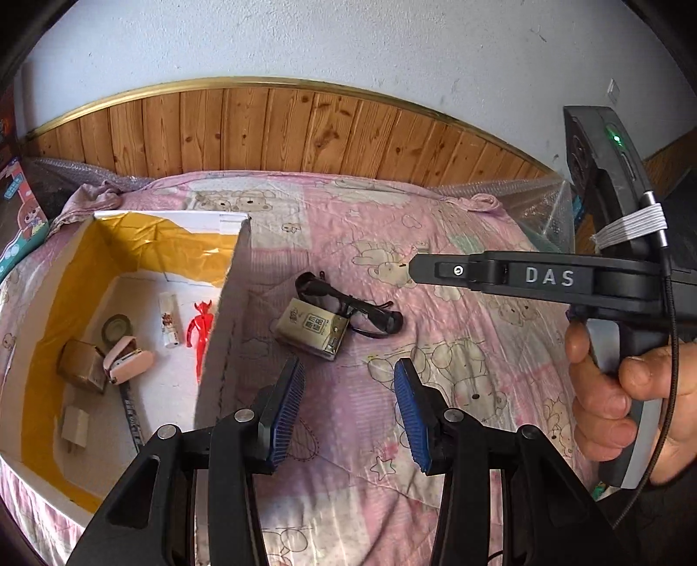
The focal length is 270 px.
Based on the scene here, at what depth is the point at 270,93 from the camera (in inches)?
15.56

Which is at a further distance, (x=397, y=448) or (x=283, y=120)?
(x=283, y=120)

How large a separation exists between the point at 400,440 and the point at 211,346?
21.7 cm

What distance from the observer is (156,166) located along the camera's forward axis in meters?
0.428

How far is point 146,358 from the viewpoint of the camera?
0.226 m

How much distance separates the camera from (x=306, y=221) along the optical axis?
0.468m

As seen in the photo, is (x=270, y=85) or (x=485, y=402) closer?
(x=485, y=402)

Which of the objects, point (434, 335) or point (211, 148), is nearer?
point (434, 335)

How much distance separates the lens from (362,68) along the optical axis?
15.49 inches

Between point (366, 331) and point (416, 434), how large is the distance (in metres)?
0.259

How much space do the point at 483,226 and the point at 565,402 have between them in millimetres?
497

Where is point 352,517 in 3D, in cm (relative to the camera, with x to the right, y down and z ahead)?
(0.4, 21.4, 19.3)

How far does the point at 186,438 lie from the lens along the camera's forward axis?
67 mm

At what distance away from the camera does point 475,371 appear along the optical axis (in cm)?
33.7

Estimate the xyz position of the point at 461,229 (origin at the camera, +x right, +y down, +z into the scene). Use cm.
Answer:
(27.4, -15.9, 59.4)

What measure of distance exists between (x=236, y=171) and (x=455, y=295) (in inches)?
19.83

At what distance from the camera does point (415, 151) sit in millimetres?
567
